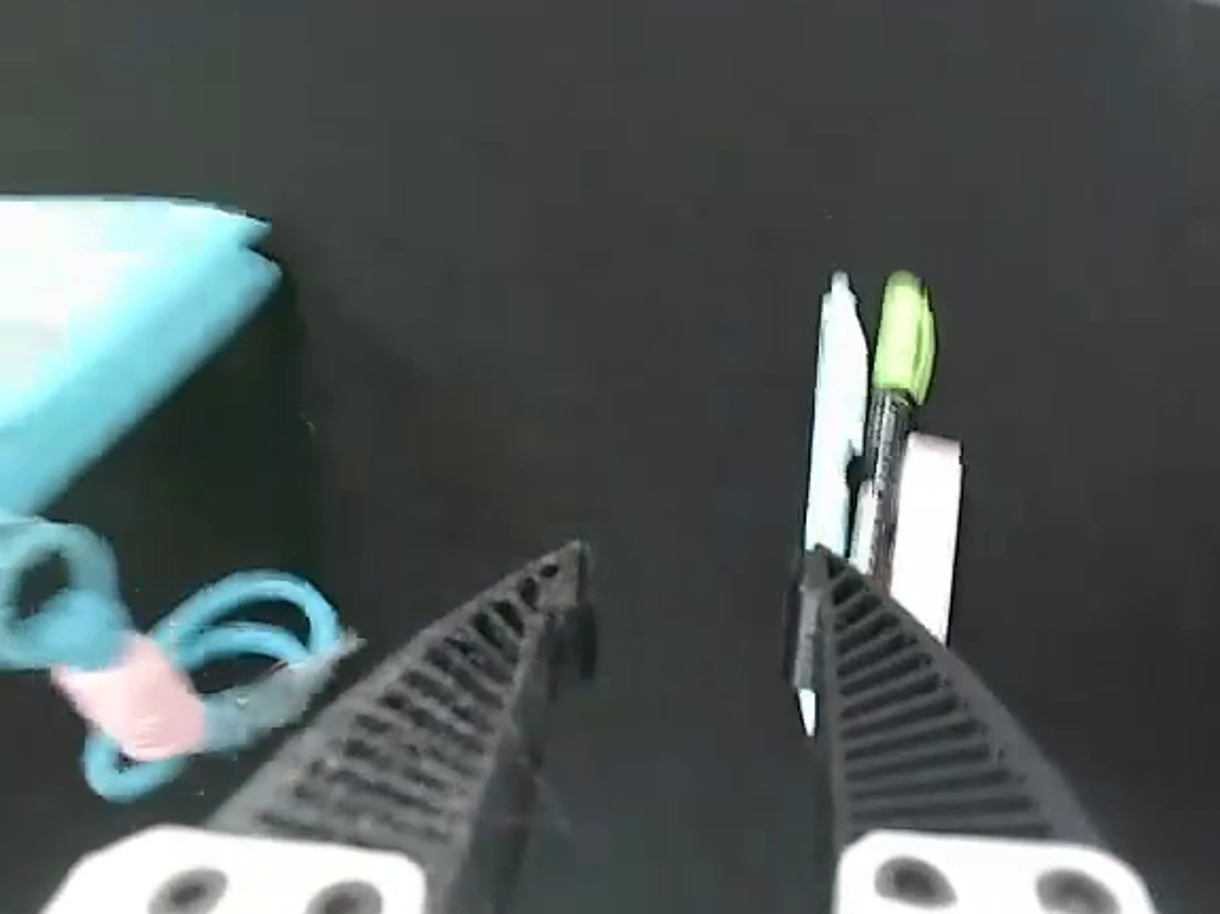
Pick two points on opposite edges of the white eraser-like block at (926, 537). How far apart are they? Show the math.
Actual span: about 1.7 cm
Edge pixels: (896, 535), (955, 539)
Apparent span = sqrt((955 - 896)^2 + (539 - 535)^2) = 59 px
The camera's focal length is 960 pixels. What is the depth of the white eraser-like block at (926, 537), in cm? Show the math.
Distance = focal length * actual span / apparent span = 960 * 1.7 / 59 = 27.7 cm
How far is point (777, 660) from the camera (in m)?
0.262
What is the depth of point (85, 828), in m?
0.242
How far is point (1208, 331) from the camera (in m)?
0.305
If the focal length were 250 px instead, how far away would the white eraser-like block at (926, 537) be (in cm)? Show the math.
Distance = focal length * actual span / apparent span = 250 * 1.7 / 59 = 7.2 cm
